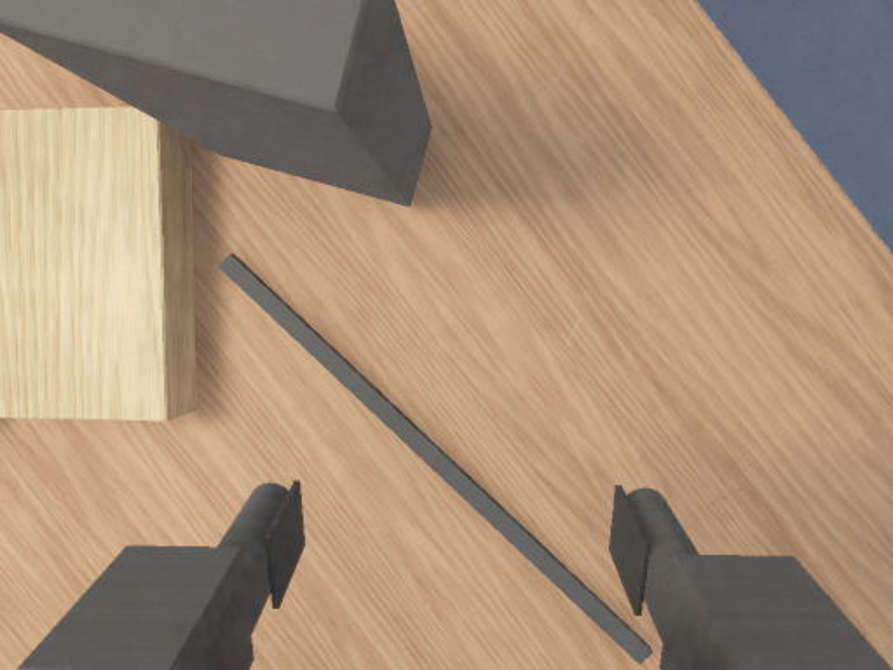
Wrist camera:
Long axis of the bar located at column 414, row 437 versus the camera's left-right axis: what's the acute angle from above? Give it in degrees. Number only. 43
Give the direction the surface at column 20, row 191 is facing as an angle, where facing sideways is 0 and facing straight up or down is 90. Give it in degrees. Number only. 90
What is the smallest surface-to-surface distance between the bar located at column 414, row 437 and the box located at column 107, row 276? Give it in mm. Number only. 14
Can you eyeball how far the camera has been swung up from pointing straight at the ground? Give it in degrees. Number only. 5
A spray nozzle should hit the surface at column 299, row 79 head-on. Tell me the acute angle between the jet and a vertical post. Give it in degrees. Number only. 0
